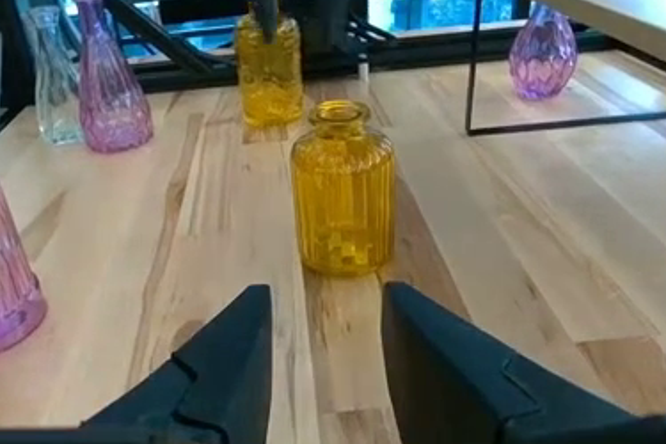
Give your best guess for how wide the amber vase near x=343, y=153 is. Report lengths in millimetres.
58 mm.
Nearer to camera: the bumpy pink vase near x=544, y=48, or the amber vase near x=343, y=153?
The amber vase.
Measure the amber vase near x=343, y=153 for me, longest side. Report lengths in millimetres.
102 mm.
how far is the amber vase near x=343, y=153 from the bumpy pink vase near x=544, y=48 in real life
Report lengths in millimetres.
341 mm.
